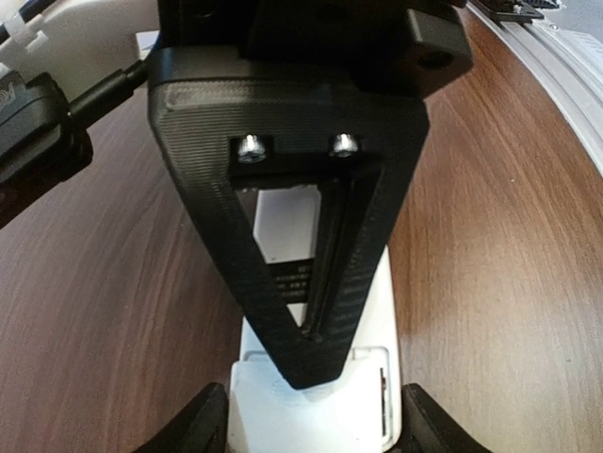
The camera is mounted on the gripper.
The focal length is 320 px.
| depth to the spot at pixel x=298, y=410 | 8.5 cm |
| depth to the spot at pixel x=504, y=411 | 8.3 cm |
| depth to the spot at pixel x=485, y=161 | 14.5 cm |
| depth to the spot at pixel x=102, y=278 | 16.5 cm |
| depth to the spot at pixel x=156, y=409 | 11.2 cm |
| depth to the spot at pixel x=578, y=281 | 9.8 cm |
